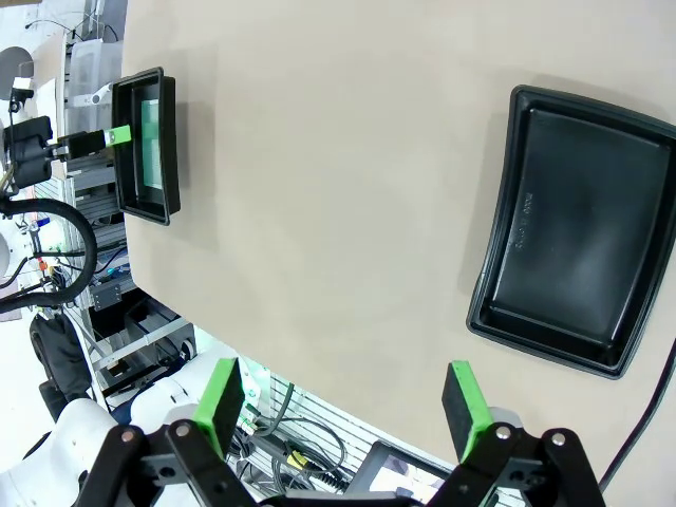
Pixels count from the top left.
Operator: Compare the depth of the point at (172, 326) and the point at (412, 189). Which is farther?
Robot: the point at (172, 326)
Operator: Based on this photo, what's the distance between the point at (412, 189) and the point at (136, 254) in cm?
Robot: ~53.5 cm
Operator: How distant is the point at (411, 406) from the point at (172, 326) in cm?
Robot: ~192.3 cm
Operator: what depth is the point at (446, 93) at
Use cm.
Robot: ~26.9 cm
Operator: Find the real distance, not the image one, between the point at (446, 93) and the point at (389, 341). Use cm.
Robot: ~23.9 cm
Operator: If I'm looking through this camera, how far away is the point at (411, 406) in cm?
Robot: ~38.2 cm
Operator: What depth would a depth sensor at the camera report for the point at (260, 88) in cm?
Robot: ~36.6 cm
